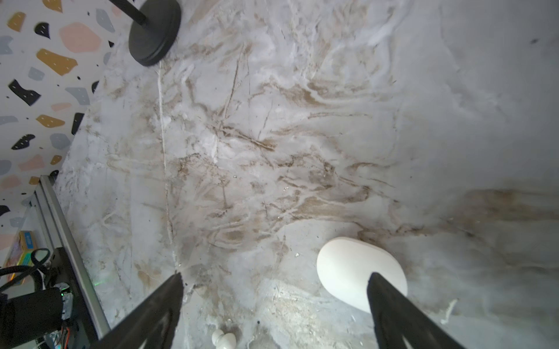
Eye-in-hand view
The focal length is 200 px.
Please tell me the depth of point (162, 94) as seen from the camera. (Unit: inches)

About 12.1 inches from the camera.

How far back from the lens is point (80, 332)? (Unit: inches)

It's 11.6 inches away.

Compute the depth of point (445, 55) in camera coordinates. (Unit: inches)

6.1 inches from the camera.

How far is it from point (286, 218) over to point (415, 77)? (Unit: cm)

It comes to 15.9 centimeters.

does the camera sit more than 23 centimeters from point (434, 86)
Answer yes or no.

No

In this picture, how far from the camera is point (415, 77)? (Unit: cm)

16.1 centimeters or so.

